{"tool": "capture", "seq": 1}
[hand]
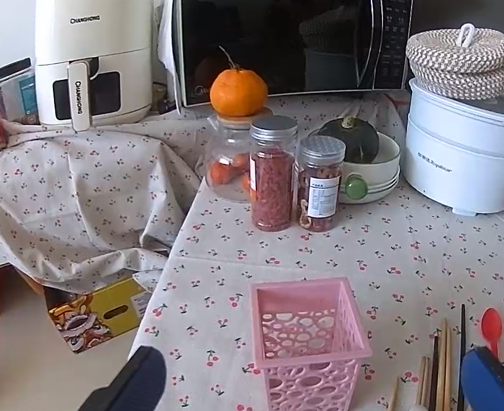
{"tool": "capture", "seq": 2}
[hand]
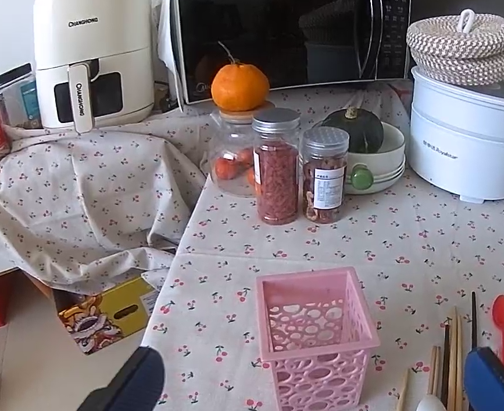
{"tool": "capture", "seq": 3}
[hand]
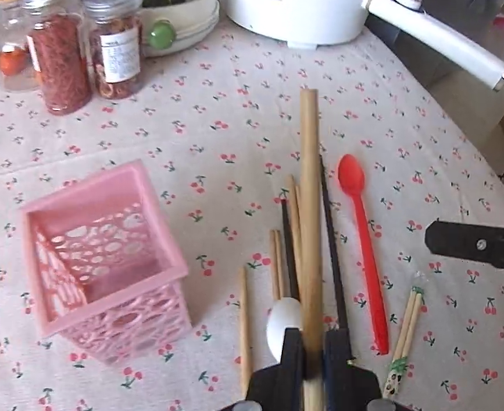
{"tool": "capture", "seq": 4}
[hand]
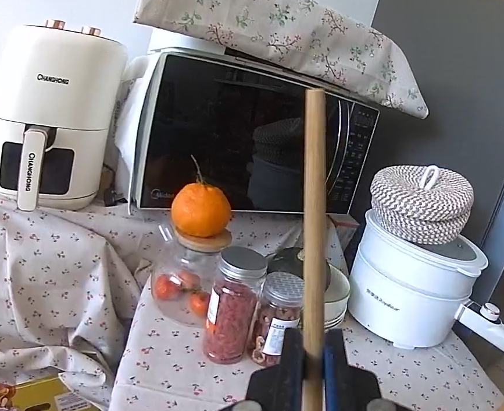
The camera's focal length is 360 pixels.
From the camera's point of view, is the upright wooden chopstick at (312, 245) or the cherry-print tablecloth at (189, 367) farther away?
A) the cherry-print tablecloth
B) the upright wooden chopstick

A

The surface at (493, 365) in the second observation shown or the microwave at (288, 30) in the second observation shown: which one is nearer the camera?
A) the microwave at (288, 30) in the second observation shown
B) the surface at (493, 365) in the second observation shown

B

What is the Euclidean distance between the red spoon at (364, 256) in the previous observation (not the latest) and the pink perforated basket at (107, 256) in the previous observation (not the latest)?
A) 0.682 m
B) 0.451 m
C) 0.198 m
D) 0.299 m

C

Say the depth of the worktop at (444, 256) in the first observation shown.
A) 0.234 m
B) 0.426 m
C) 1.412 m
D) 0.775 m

B

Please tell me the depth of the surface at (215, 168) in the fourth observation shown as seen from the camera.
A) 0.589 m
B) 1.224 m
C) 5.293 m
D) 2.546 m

A

